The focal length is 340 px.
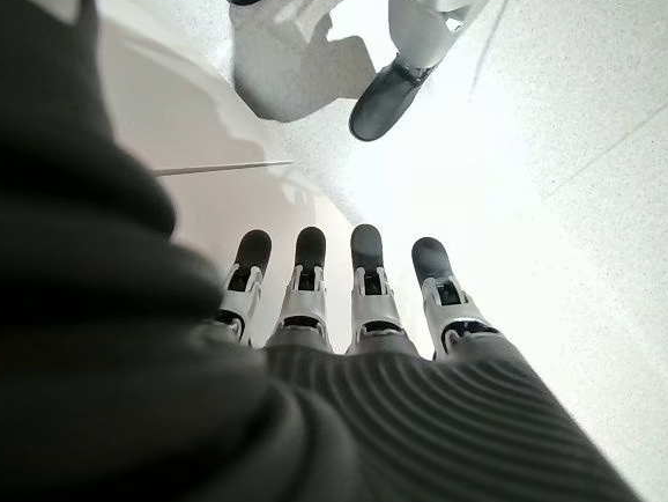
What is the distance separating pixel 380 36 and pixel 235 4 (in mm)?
214

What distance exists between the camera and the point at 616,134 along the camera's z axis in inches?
19.95

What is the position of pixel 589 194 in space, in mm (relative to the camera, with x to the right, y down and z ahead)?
(376, -83, 535)

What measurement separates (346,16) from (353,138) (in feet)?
0.549

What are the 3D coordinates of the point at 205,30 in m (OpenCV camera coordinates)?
(-0.197, -0.337, 0.505)

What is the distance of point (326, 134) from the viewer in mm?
534

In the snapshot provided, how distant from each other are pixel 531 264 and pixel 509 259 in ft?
0.111

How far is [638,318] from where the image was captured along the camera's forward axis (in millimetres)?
581

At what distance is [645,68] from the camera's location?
0.478m

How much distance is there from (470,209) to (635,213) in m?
0.230

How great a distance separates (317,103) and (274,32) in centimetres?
11.9

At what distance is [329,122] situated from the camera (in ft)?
1.734

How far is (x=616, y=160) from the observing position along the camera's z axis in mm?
517

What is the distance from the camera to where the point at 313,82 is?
1.690 feet

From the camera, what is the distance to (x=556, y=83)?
495 millimetres

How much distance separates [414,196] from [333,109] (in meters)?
0.184

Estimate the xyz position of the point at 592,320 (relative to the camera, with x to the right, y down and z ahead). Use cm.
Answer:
(41.5, 11.2, 58.9)

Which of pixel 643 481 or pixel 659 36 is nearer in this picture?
pixel 659 36

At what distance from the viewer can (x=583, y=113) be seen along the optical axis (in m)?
0.503
